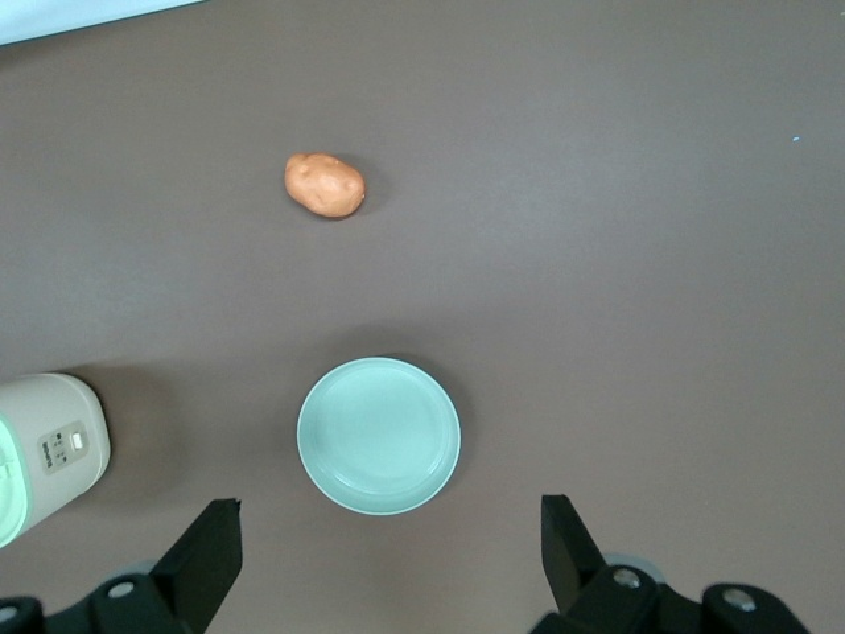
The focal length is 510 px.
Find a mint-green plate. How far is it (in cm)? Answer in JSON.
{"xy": [379, 433], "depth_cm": 63.5}
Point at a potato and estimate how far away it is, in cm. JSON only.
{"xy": [326, 185], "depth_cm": 55.5}
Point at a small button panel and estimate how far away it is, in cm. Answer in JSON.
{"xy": [65, 448], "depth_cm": 56.6}
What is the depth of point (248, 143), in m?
0.61
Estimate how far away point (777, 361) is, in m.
0.61
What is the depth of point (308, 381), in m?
0.64
